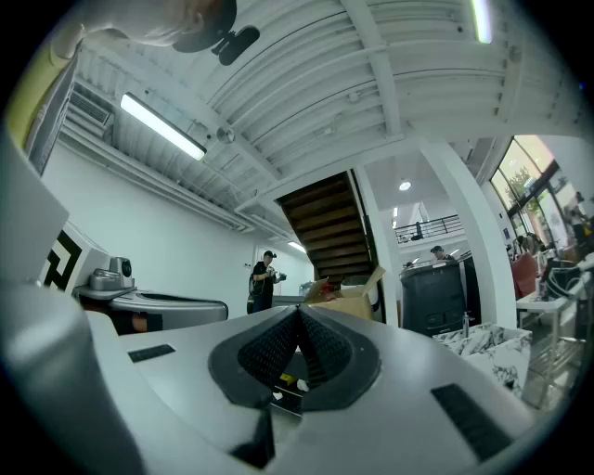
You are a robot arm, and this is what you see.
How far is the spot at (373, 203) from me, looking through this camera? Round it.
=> 4 feet
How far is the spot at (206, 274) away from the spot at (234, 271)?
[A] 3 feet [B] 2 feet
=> B
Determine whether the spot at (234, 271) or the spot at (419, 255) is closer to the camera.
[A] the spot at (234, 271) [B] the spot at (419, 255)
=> A
